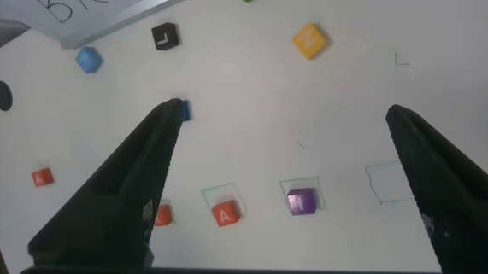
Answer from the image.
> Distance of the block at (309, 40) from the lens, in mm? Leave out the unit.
312
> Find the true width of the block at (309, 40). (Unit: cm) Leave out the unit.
2.9
